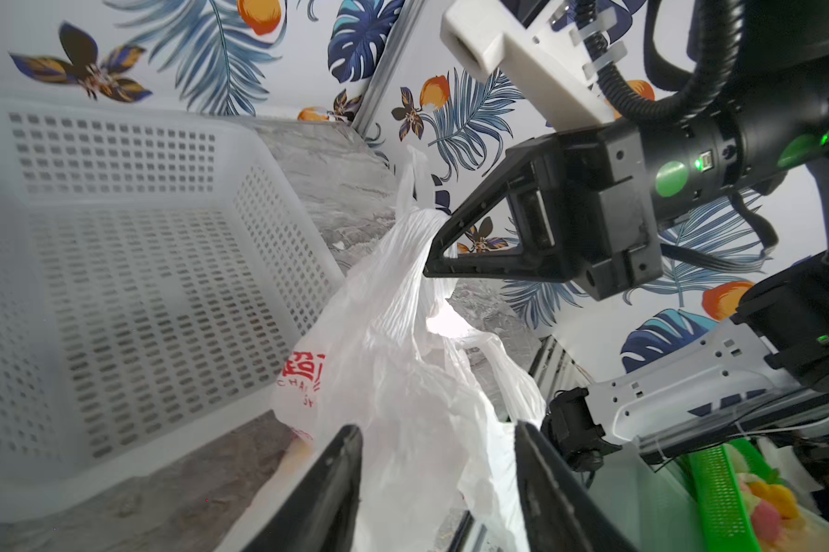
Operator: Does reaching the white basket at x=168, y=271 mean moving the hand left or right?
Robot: It's left for the white basket at x=168, y=271.
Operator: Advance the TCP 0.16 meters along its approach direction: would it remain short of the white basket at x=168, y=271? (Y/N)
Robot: Y
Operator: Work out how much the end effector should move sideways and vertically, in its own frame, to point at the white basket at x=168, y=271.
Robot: Move 0.313 meters left and 0.082 meters down.
